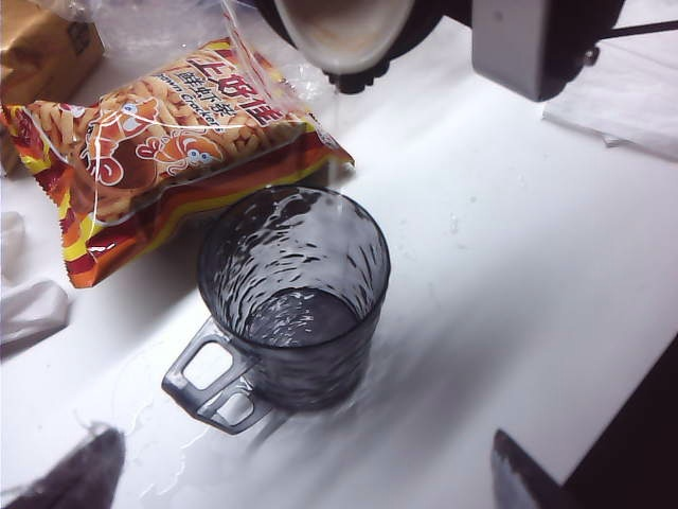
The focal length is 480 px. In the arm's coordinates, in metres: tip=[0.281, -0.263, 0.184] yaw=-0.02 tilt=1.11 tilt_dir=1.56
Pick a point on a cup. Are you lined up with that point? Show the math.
Cup: at (293, 298)
Spot straight below the gripper: below the image
Gap right in the image ≈ -0.023 m
Gap up in the image ≈ 0.111 m
Image right, in the arm's axes = (cos(yaw), sin(yaw)) = (cos(-0.02), sin(-0.02)) = (1.000, -0.020)
Image up, in the arm's axes = (-sin(yaw), cos(yaw)) = (0.020, 1.000)
Move = gap right × image right + gap up × image up = -0.023 × (1.000, -0.020) + 0.111 × (0.020, 1.000) = (-0.021, 0.111) m
New position = tip + move = (0.281, -0.263) + (-0.021, 0.111) = (0.260, -0.152) m
Length of the move = √((-0.021)² + 0.111²) = 0.113 m
Lined up (within 0.02 m)? 0.113 ≥ 0.02, so no
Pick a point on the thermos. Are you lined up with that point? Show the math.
Thermos: at (345, 32)
Spot straight below the gripper: below the image
Gap right in the image ≈ 0.006 m
Gap up in the image ≈ 0.100 m
Image right, in the arm's axes = (cos(yaw), sin(yaw)) = (cos(-0.02), sin(-0.02)) = (1.000, -0.020)
Image up, in the arm's axes = (-sin(yaw), cos(yaw)) = (0.020, 1.000)
Move = gap right × image right + gap up × image up = 0.006 × (1.000, -0.020) + 0.100 × (0.020, 1.000) = (0.008, 0.100) m
New position = tip + move = (0.281, -0.263) + (0.008, 0.100) = (0.289, -0.163) m
Length of the move = √(0.008² + 0.100²) = 0.100 m
Lined up (within 0.02 m)? 0.100 ≥ 0.02, so no
